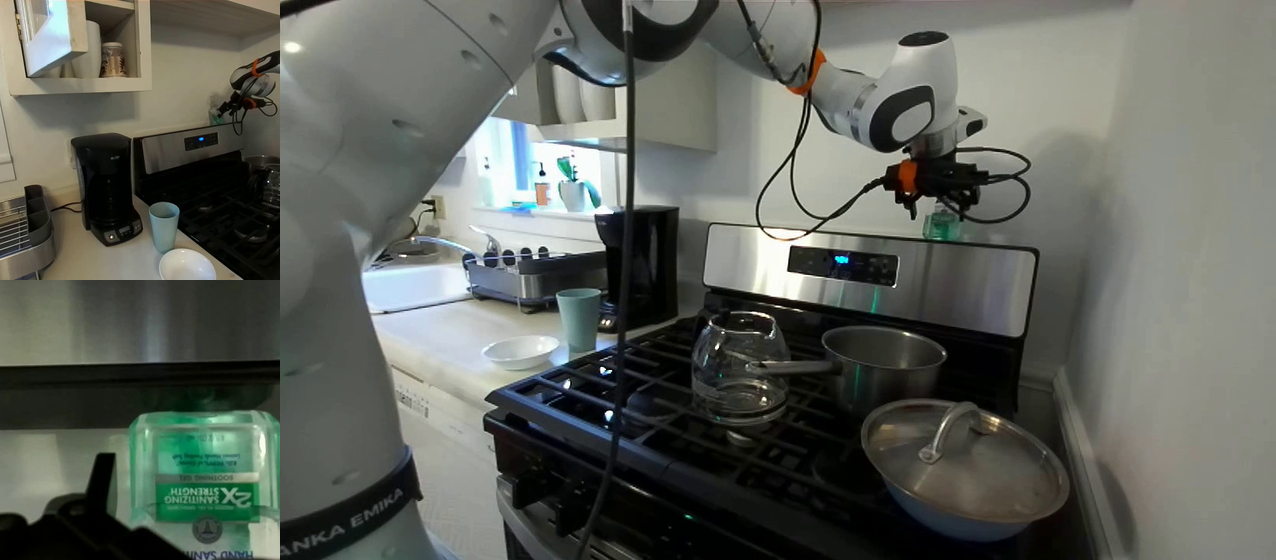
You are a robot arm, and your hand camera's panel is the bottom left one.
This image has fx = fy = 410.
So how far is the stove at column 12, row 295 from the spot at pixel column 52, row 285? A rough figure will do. About 2 cm.
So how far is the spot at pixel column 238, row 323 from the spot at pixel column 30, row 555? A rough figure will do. About 13 cm.
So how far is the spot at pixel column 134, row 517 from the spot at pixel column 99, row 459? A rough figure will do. About 5 cm.
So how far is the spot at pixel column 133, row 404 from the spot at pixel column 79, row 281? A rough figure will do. About 6 cm.
